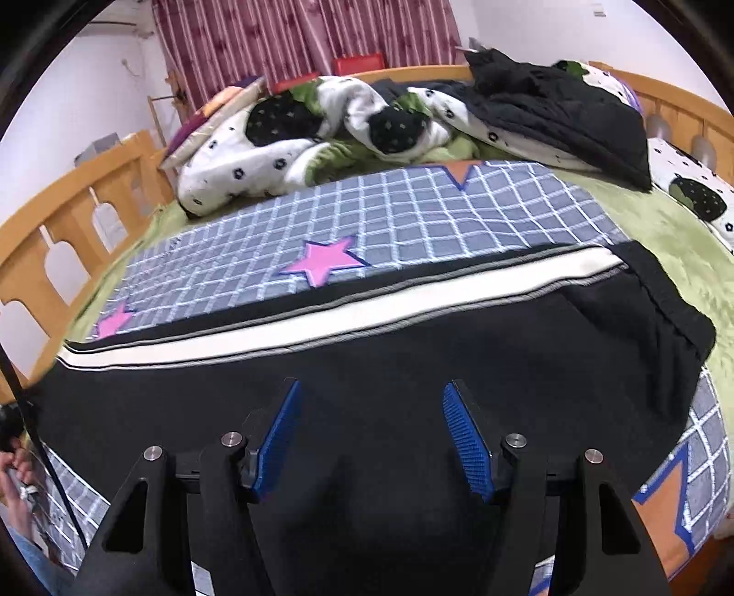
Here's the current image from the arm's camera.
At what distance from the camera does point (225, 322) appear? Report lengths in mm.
approximately 283mm
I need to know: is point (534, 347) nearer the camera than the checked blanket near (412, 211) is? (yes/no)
yes
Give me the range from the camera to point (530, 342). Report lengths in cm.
approximately 19.3cm
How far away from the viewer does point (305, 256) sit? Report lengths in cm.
approximately 37.2cm
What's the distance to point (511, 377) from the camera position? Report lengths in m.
approximately 0.182m
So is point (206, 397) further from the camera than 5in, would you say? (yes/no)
yes
